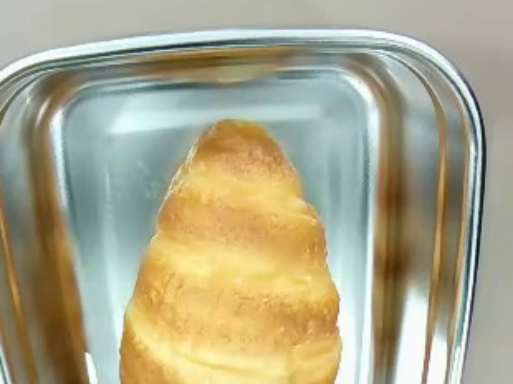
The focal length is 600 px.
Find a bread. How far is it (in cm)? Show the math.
Pixel: (232, 338)
Edges: (124, 321), (336, 321)
Span in pixels = 336 - 124 = 212 px
True span ≈ 6.1 cm
Distance from the camera = focal length · true span / span in pixels = 600 · 6.1 / 212 = 17.3 cm
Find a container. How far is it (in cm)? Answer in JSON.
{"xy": [73, 139], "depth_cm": 18.5}
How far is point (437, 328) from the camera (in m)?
0.165
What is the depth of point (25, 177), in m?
0.165
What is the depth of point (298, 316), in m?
0.163
